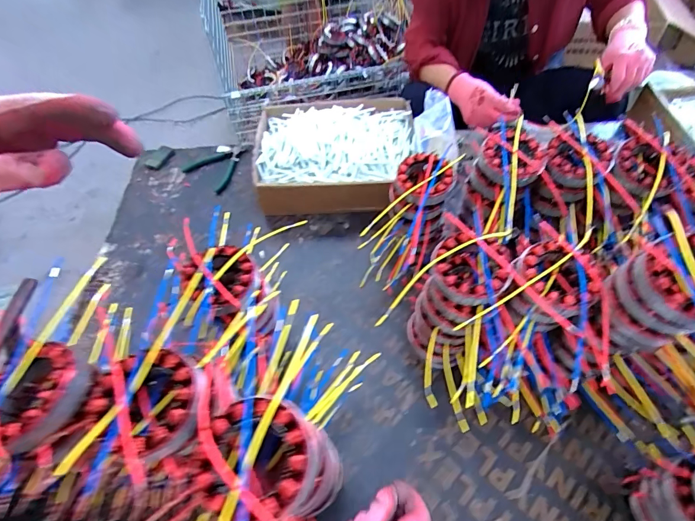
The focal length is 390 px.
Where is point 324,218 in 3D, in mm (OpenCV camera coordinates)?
(-46, -85, 773)

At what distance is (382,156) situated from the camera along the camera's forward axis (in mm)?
765

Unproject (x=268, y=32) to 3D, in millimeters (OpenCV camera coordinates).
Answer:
(-394, -1139, 1920)

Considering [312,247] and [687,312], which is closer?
[687,312]

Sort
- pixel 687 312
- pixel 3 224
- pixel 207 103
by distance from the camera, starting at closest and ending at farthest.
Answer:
pixel 687 312, pixel 3 224, pixel 207 103

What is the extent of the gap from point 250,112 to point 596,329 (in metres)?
1.368

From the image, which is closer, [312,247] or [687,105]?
[312,247]

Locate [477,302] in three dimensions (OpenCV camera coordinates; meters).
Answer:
(0.145, 0.047, 0.431)

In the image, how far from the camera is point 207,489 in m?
0.274

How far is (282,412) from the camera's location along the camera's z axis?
0.295m

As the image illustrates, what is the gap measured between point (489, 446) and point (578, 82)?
3.148 ft

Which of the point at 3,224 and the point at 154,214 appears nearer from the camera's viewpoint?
the point at 154,214

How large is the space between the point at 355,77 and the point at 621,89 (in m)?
0.922

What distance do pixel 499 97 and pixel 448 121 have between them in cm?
15.5

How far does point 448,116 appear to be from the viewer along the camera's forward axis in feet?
2.264

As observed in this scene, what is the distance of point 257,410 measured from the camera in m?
0.299

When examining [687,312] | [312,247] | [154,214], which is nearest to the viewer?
[687,312]

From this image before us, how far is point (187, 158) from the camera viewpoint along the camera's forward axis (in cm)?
90.4

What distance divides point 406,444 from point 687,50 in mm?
2163

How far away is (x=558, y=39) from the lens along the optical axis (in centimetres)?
94.1

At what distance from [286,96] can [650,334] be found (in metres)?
1.410

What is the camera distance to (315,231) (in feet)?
2.493

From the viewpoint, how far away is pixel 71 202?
1608 millimetres
